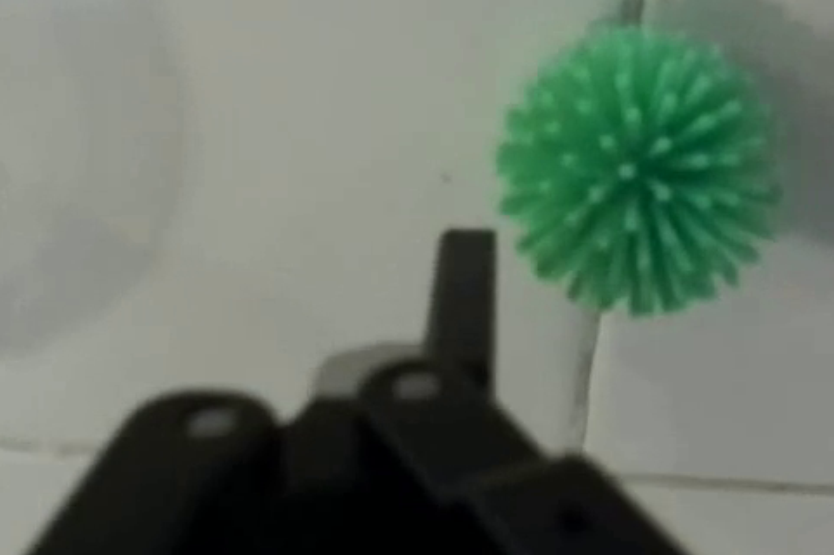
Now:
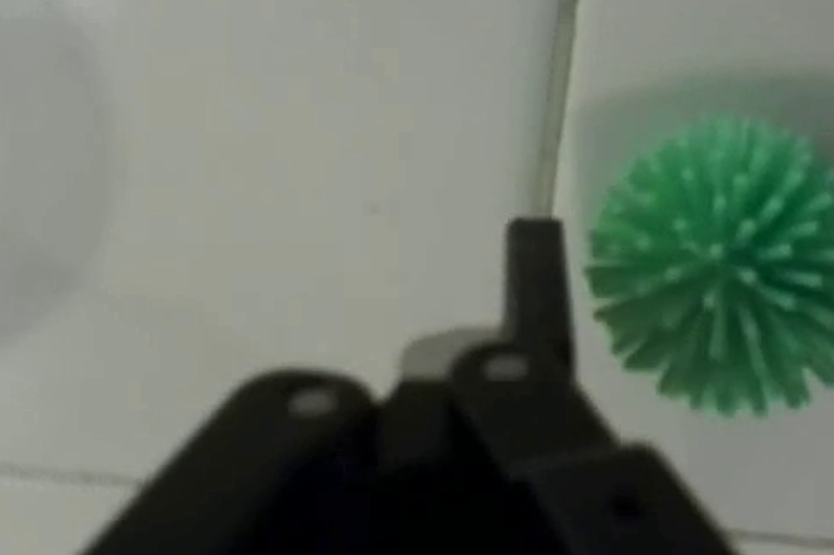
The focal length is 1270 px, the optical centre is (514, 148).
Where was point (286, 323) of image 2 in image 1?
[352, 291]
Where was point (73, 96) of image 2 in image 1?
[150, 76]
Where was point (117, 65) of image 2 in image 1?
[193, 44]
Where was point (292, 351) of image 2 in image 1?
[363, 321]
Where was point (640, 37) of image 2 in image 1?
[707, 2]
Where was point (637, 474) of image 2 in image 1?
on the gripper
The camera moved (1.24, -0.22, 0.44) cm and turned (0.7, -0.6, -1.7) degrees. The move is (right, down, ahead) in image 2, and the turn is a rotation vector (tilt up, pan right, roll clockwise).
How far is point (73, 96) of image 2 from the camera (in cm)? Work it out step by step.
In image 1: (150, 76)
Lens distortion: small
With the camera's turn undone = (150, 76) rotated by (-0.7, 0.6, 1.7) degrees = (167, 81)
Parallax in x = 167 - 73 = 94 px
Pixels from centre = 167 - 514 = -347 px
Depth = (focal length × move right - pixels from centre × move ahead) / parallax = (1270 × 1.24 - (-347) × 0.44) / 94 = (1574.8 - (-152.68)) / 94 = 1727.48 / 94 = 18.4 cm
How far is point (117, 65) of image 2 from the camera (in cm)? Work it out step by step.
In image 1: (193, 44)
Lens distortion: small
With the camera's turn undone = (193, 44) rotated by (-0.7, 0.6, 1.7) degrees = (210, 51)
Parallax in x = 210 - 117 = 93 px
Pixels from centre = 210 - 514 = -304 px
Depth = (focal length × move right - pixels from centre × move ahead) / parallax = (1270 × 1.24 - (-304) × 0.44) / 93 = (1574.8 - (-133.76)) / 93 = 1708.56 / 93 = 18.4 cm
